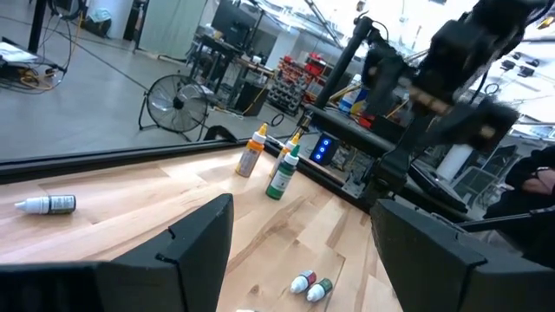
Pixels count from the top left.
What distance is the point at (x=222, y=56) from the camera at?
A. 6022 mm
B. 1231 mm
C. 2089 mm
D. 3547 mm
D.
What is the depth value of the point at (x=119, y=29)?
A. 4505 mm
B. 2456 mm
A.
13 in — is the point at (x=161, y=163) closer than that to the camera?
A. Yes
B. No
B.
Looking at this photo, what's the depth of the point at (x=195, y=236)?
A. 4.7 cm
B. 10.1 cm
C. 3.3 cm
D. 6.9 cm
D.
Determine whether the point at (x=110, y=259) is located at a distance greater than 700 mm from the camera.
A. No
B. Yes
A.
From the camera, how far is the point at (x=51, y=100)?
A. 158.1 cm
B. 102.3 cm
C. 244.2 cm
C.
